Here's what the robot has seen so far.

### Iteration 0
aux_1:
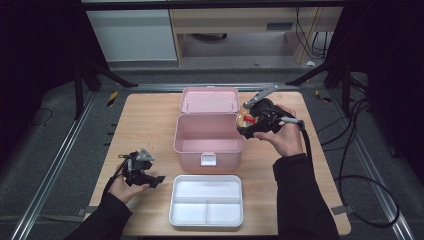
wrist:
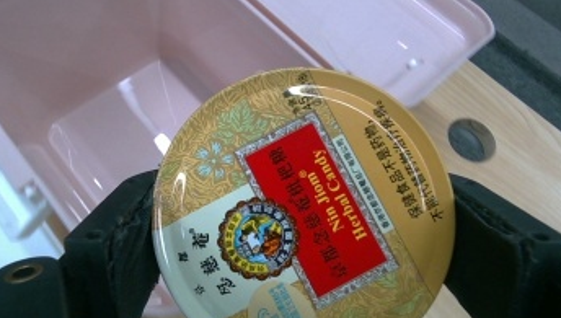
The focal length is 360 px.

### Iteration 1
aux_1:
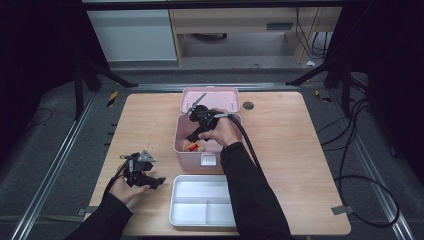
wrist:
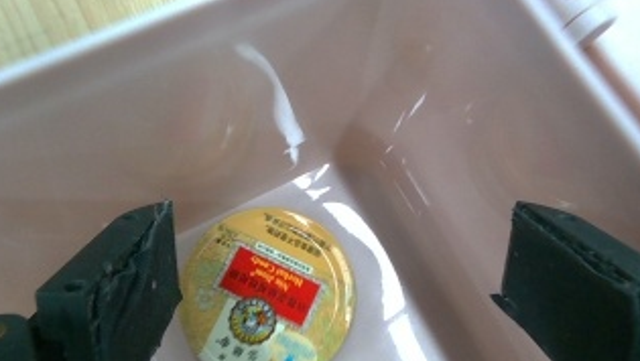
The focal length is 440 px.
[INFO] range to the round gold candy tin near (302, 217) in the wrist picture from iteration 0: 78 mm
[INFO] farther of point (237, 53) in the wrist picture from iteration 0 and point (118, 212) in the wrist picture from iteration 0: Point (237, 53) in the wrist picture from iteration 0
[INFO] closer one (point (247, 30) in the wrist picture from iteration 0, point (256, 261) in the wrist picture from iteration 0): Point (256, 261) in the wrist picture from iteration 0
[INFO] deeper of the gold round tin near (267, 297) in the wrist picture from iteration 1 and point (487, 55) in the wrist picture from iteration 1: The gold round tin near (267, 297) in the wrist picture from iteration 1
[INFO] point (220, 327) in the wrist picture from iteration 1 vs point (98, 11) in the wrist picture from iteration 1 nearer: Point (220, 327) in the wrist picture from iteration 1
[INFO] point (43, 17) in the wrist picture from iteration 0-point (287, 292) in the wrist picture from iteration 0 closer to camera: Point (287, 292) in the wrist picture from iteration 0
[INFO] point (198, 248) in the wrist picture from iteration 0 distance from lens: 75 mm
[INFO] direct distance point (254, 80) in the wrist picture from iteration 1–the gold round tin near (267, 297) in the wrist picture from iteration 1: 84 mm
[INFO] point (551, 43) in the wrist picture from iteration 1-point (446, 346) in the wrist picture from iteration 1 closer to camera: Point (551, 43) in the wrist picture from iteration 1
